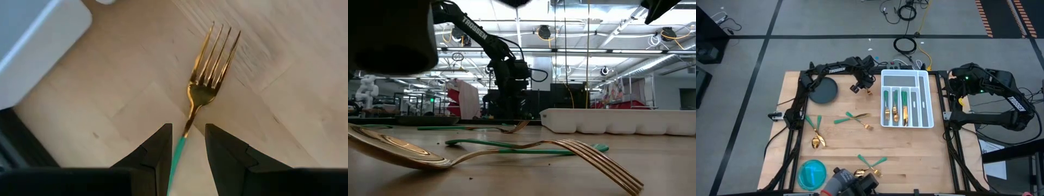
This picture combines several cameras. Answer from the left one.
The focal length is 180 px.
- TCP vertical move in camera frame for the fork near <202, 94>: up
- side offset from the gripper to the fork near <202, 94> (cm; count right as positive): +0.8
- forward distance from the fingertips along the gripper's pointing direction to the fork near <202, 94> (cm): 1.7
